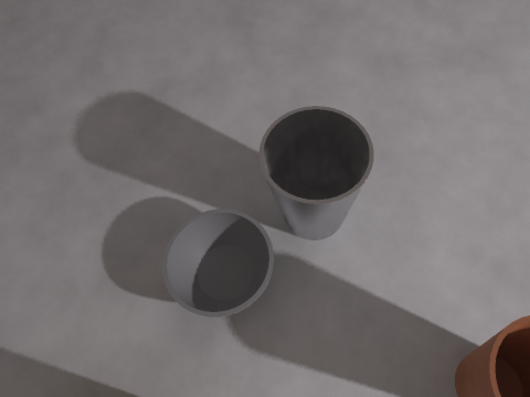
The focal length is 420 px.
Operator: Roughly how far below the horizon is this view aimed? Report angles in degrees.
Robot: 64 degrees
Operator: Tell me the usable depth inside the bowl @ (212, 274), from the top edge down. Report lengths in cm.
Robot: 3.4 cm
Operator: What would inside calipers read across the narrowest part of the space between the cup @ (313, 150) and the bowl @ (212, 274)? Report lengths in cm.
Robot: 2.0 cm
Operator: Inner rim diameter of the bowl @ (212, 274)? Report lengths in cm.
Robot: 8.2 cm
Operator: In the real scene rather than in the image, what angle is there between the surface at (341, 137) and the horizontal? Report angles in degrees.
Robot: 83 degrees
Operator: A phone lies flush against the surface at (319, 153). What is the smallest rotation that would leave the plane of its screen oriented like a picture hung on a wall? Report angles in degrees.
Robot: 7 degrees
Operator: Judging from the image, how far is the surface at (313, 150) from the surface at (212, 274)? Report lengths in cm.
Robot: 13.8 cm
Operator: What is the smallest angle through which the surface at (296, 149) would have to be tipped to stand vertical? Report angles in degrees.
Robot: 7 degrees
